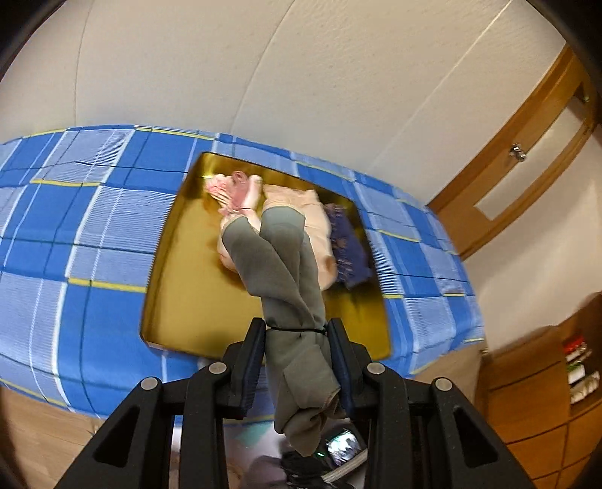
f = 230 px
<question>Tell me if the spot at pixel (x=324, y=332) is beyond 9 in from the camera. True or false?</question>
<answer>False.</answer>
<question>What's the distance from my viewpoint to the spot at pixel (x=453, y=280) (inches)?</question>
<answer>21.4 in.</answer>
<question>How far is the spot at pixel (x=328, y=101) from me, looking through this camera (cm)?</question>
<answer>39.1 cm.</answer>
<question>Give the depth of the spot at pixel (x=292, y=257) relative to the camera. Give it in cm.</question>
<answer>11.9 cm.</answer>
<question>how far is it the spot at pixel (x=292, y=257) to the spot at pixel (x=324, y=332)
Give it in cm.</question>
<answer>4.1 cm.</answer>
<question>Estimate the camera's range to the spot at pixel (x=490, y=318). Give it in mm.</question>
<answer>1290 mm.</answer>
